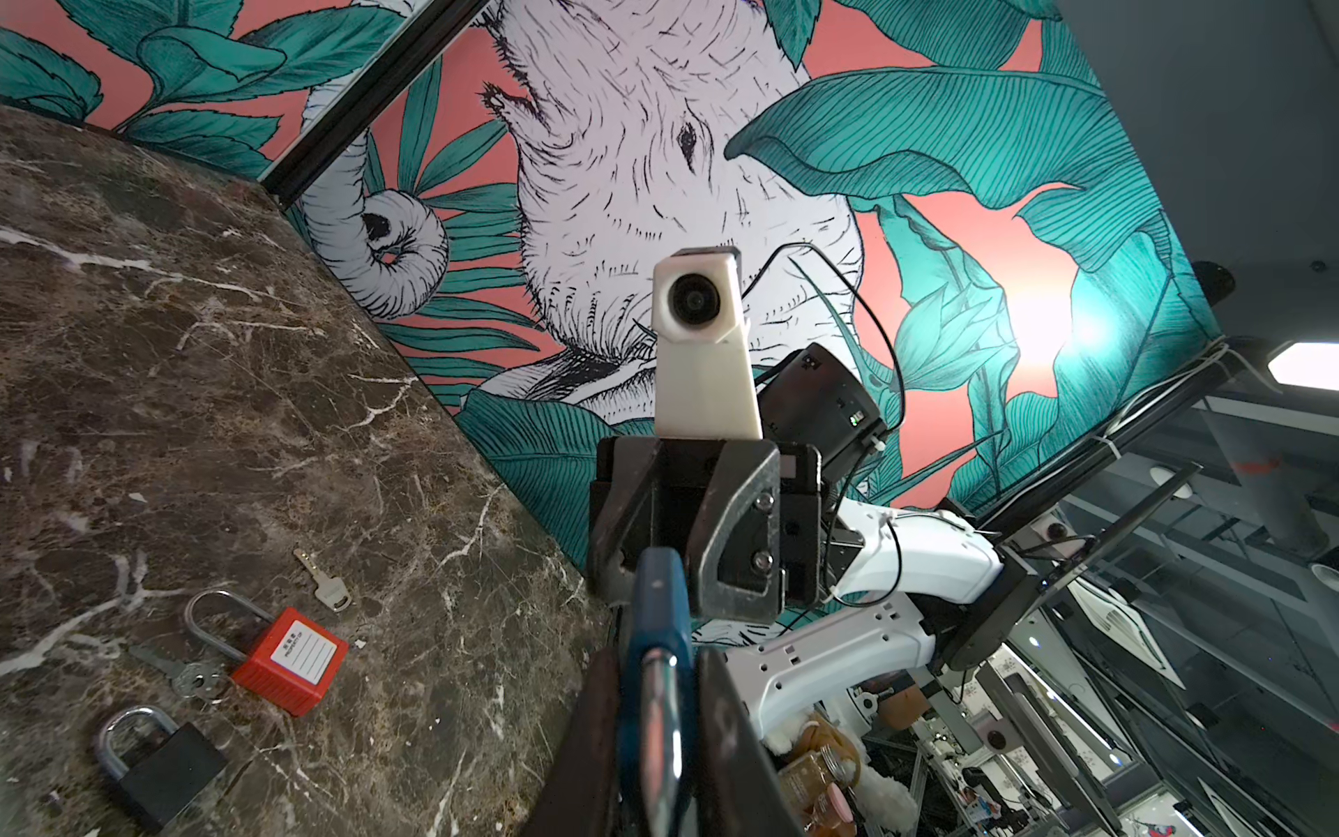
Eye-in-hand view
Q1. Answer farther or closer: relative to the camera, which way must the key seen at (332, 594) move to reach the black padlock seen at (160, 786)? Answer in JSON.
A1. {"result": "closer"}

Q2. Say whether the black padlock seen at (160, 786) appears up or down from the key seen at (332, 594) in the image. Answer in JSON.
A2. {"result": "down"}

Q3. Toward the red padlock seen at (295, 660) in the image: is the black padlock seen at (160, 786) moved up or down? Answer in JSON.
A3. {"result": "up"}

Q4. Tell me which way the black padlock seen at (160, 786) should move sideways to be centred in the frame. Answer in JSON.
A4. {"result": "right"}

